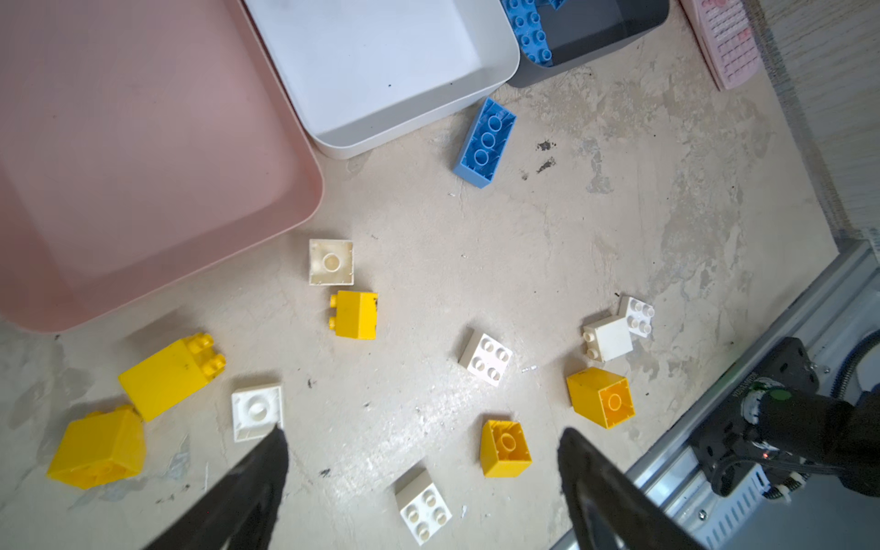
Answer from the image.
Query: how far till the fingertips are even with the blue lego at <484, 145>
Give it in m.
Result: Measured along the approach axis, the fingertips are short of the blue lego at <484, 145> by 0.216 m.
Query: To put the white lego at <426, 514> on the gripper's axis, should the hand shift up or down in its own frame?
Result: To aim directly at the white lego at <426, 514>, the end effector must shift, in its own frame, down.
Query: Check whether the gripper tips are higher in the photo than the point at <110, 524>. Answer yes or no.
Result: Yes.
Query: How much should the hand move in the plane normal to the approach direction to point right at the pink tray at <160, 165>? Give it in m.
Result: Aligning the claw with the pink tray at <160, 165> in the tool frame takes 0.184 m left and 0.049 m up.
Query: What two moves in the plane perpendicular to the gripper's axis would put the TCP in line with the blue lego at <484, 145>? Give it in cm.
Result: Aligning the claw with the blue lego at <484, 145> in gripper coordinates takes 5.6 cm right and 5.5 cm up.
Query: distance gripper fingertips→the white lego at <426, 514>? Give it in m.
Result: The gap between the jaw tips and the white lego at <426, 514> is about 0.194 m.
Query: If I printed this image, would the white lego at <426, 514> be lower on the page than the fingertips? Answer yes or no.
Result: Yes.
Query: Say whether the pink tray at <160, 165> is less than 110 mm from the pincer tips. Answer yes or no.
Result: no
